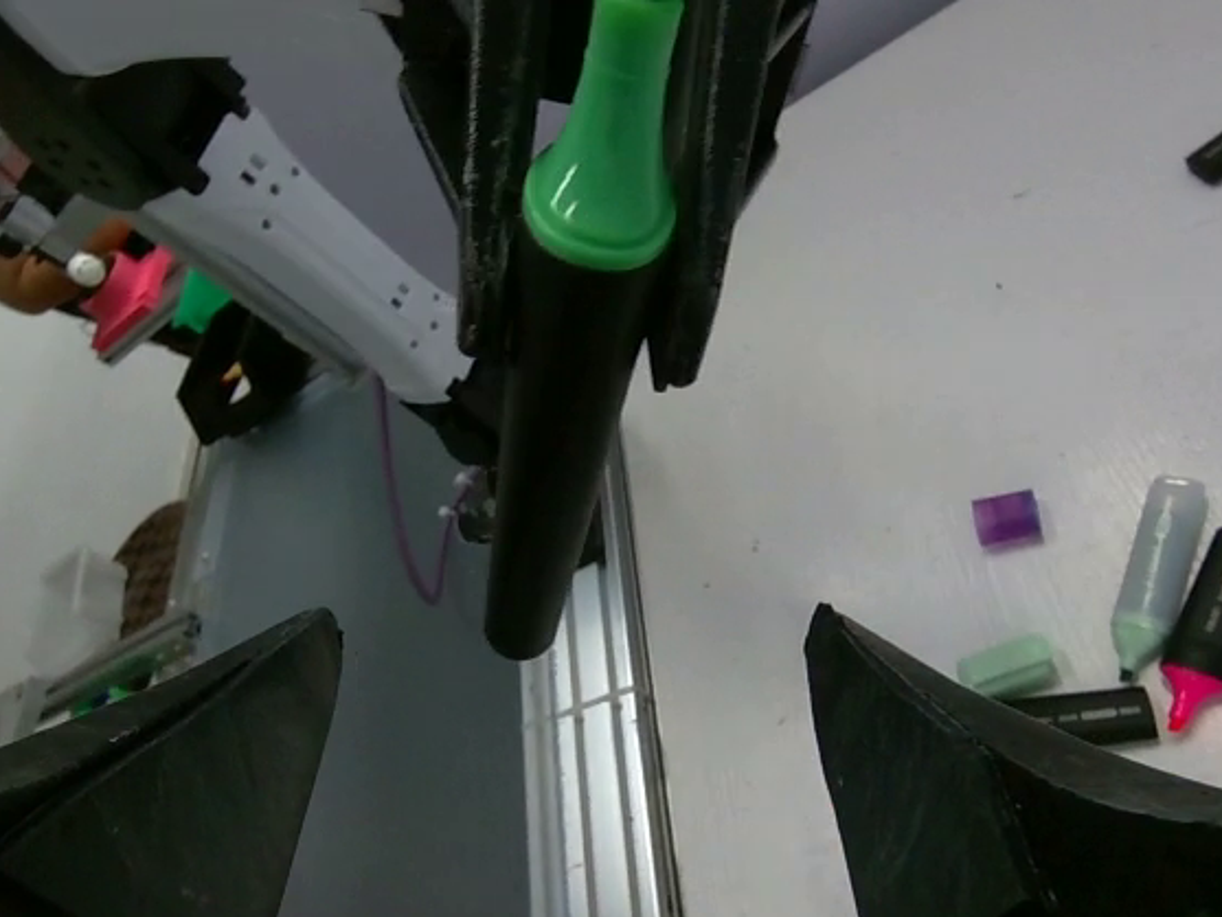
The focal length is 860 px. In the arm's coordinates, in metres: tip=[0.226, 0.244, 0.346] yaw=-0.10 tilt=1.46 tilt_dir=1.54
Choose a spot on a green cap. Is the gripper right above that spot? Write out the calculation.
Green cap: at (600, 207)
Spot straight below the gripper: (569, 628)
Error right in the image ≈ 0.051 m
Error up in the image ≈ 0.005 m
Image right, in the arm's axes = (cos(yaw), sin(yaw)) = (cos(-0.10), sin(-0.10)) = (0.995, -0.100)
Image up, in the arm's axes = (-sin(yaw), cos(yaw)) = (0.100, 0.995)
Move = error right × image right + error up × image up = 0.051 × (0.995, -0.100) + 0.005 × (0.100, 0.995) = (0.051, 0.000) m
Target = tip + move = (0.226, 0.244) + (0.051, 0.000) = (0.277, 0.244) m
Length of the move = √(0.051² + 0.000²) = 0.051 m
Lined up (within 0.02 m)? 0.051 ≥ 0.02, so no
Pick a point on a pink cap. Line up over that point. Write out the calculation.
Pink cap: at (1194, 689)
Spot straight below the gripper: (569, 628)
Error right in the image ≈ 0.098 m
Error up in the image ≈ 0.072 m (measured in the arm's xy plane; from this camera angle, the point appears below the landing spot)
Image right, in the arm's axes = (cos(yaw), sin(yaw)) = (cos(-0.10), sin(-0.10)) = (0.995, -0.100)
Image up, in the arm's axes = (-sin(yaw), cos(yaw)) = (0.100, 0.995)
Move = error right × image right + error up × image up = 0.098 × (0.995, -0.100) + 0.072 × (0.100, 0.995) = (0.105, 0.062) m
Target = tip + move = (0.226, 0.244) + (0.105, 0.062) = (0.331, 0.306) m
Length of the move = √(0.105² + 0.062²) = 0.122 m
Lined up already (within 0.02 m)? 0.122 ≥ 0.02, so no
